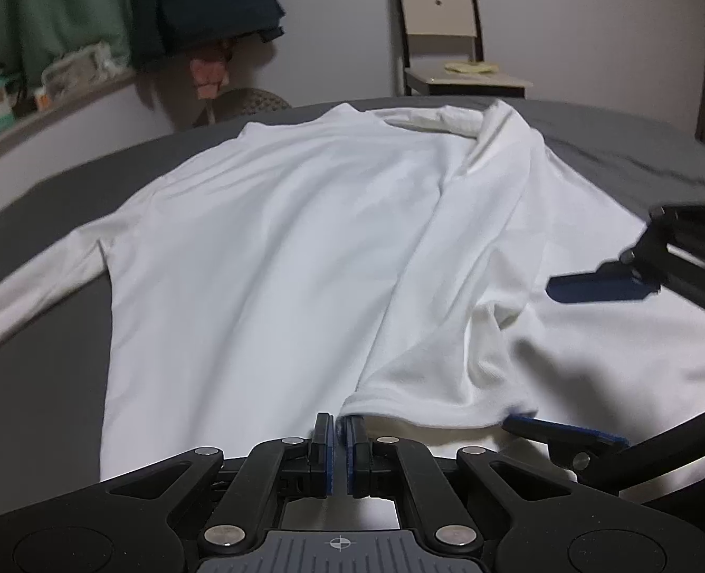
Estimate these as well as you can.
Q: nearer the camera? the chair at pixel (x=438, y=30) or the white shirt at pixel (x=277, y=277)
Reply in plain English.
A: The white shirt, I think.
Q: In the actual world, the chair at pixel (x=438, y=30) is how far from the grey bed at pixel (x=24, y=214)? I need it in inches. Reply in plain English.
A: roughly 66.0 inches
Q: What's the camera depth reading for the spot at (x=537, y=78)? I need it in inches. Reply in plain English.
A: Its depth is about 65.5 inches.
